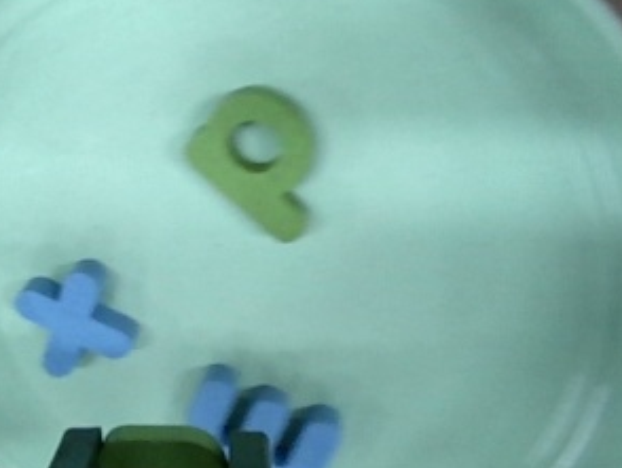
[INFO] the green plate near column 546, row 104 depth (from camera): 18 cm
[INFO] dist the green plate near column 546, row 104 to the surface at column 589, row 466: 8 cm
[INFO] measured depth of the surface at column 542, row 83: 17 cm
[INFO] the surface at column 204, row 409 depth from viewpoint: 20 cm
[INFO] foreground pick, the surface at column 589, row 466 vs the surface at column 79, row 435: the surface at column 79, row 435
[INFO] the surface at column 529, row 229 depth value: 19 cm
[INFO] distance from camera to the surface at column 494, row 244: 19 cm
[INFO] viewer distance to the surface at column 9, row 168: 19 cm
